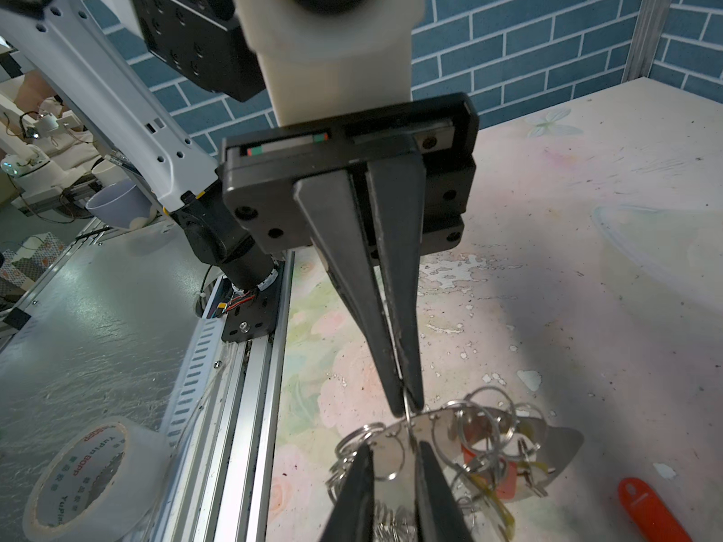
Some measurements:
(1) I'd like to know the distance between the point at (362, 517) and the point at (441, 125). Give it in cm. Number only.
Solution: 11
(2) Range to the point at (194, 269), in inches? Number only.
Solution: 22
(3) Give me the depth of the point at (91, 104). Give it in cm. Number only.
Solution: 29
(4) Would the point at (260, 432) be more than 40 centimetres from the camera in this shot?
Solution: no
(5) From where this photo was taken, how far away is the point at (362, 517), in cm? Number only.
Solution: 7
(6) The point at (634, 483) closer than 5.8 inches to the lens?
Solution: no
